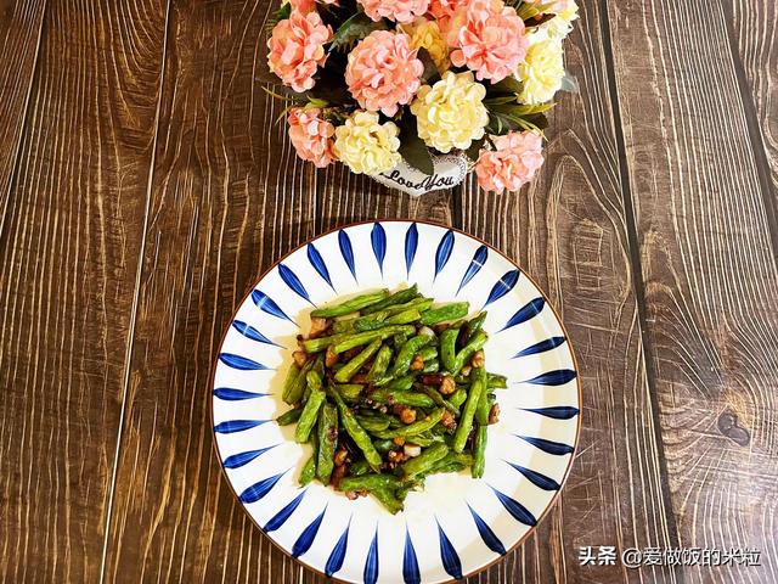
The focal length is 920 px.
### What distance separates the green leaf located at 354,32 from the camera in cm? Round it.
54 centimetres

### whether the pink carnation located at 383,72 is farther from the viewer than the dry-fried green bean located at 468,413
no

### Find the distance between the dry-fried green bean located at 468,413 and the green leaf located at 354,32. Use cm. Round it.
25 centimetres

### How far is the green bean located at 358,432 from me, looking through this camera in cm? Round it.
60 centimetres

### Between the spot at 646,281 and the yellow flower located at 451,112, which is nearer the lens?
the yellow flower located at 451,112

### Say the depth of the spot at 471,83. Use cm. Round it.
53 centimetres

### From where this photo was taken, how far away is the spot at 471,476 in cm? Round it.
61 centimetres

